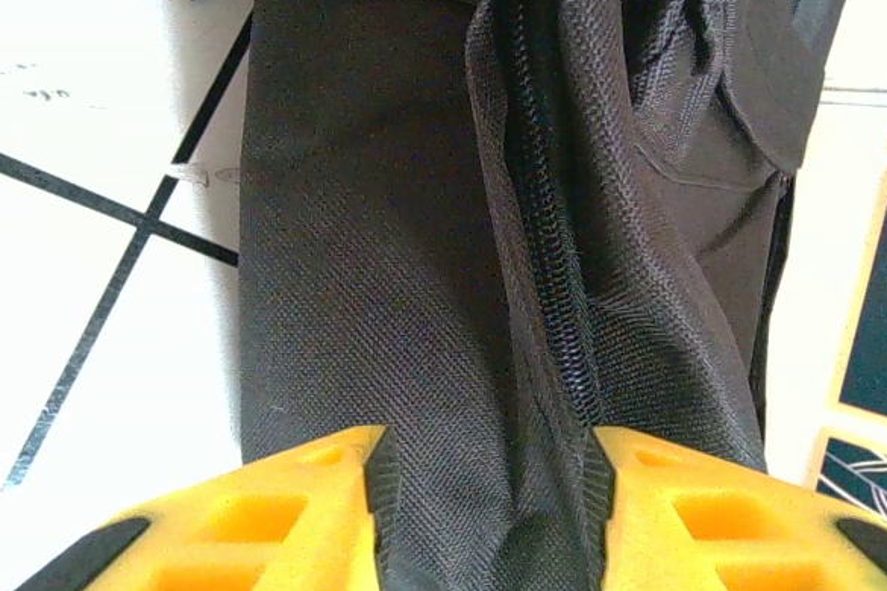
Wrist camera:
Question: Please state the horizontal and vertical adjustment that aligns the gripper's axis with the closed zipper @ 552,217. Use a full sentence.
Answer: To line the gripper up with the closed zipper @ 552,217 in its own frame, it should move 1.0 centimeters right and 3.1 centimeters up.

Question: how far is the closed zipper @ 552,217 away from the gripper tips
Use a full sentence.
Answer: The straight-line distance between the gripper tips and the closed zipper @ 552,217 is 3.9 centimeters.

